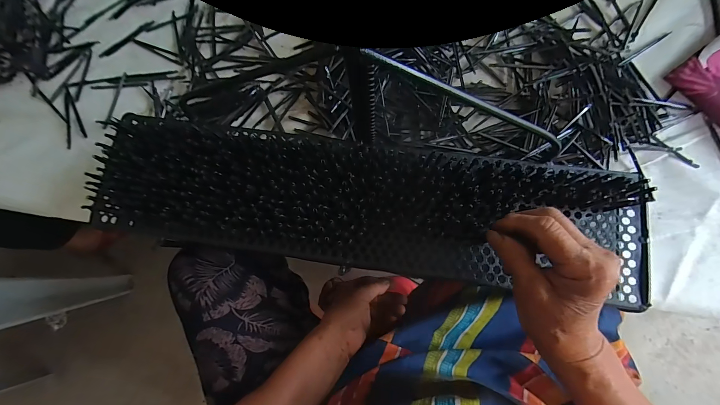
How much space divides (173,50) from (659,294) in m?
0.755

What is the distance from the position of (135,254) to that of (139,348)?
33.4 cm

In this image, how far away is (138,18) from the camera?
497mm

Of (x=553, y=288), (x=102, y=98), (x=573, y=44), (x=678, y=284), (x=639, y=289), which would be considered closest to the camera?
(x=553, y=288)

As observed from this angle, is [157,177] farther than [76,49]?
No

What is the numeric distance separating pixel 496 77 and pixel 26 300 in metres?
1.106

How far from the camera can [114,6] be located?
1.640 feet

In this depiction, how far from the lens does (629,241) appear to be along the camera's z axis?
32.8 centimetres

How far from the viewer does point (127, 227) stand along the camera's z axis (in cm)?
38.0

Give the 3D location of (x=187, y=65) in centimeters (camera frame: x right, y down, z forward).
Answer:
(-26.2, -20.9, 47.4)

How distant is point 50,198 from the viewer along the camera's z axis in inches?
18.71

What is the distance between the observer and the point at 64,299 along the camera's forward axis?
812 mm

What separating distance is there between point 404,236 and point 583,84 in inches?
12.78

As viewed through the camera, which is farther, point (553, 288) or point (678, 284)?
point (678, 284)

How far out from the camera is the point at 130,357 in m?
1.043

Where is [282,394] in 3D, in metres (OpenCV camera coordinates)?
(-0.079, 0.196, 0.319)

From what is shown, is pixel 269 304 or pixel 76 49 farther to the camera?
pixel 76 49

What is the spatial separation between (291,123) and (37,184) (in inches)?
15.53

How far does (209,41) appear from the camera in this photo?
48.2 centimetres

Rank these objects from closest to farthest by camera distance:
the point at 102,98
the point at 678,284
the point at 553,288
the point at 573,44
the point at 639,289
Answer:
1. the point at 553,288
2. the point at 639,289
3. the point at 678,284
4. the point at 573,44
5. the point at 102,98

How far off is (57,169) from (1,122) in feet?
0.365

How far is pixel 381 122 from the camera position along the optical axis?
0.432 m

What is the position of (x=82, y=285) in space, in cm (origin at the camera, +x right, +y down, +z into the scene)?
(-75.7, 22.6, 85.1)
